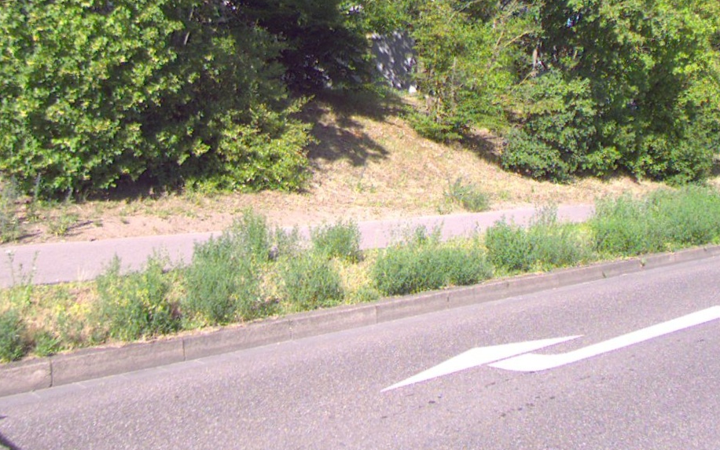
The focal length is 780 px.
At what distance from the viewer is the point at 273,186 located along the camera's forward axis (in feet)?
43.0

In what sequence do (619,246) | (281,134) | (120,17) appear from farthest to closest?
(281,134), (619,246), (120,17)

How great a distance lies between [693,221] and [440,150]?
701cm

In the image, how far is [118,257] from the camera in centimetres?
818

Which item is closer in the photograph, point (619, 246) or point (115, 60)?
point (115, 60)

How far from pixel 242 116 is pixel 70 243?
4502 millimetres

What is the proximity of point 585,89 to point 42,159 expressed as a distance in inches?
489

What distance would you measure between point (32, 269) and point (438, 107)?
12995mm

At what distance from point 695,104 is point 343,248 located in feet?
53.4

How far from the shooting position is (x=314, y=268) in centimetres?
788

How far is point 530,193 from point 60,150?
1015cm

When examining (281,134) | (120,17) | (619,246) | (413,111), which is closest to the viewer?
(120,17)

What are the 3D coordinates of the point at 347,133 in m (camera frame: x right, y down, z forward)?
(-0.27, -1.91, 16.85)

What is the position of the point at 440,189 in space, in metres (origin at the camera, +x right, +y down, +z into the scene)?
(1.55, -0.68, 15.52)

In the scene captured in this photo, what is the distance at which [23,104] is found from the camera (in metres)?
9.27

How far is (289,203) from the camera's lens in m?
12.5

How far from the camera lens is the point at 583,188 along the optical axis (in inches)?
730

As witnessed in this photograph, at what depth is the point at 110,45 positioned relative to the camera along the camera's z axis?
9751 millimetres

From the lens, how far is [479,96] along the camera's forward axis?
17.8 m

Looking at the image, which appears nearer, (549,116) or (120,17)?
(120,17)

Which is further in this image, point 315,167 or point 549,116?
point 549,116

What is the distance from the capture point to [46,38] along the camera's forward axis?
30.1ft

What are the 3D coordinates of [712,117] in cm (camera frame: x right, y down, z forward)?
(963, -288, 2211)
